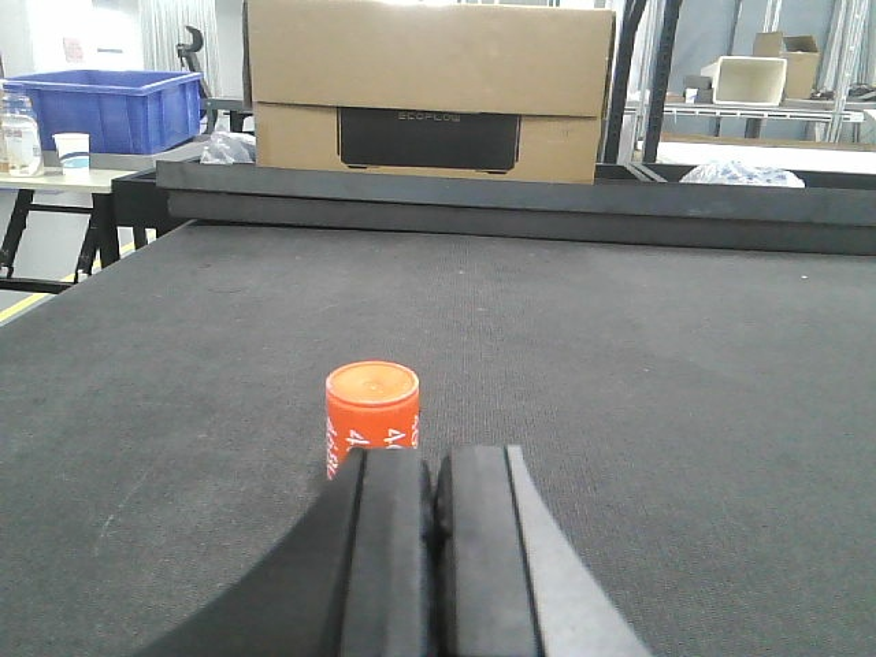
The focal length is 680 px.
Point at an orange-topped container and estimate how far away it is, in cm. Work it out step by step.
Pixel: (372, 396)
Endpoints: (327, 420), (418, 420)
Apparent size = 418 - 327 = 91 px
True size ~ 4.4 cm
Distance = focal length * true size / apparent size = 680 * 4.4 / 91 = 32.9 cm
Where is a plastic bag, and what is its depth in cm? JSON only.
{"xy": [716, 171], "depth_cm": 161.1}
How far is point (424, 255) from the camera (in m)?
0.83
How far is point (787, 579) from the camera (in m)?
0.33
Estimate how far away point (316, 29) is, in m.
0.87
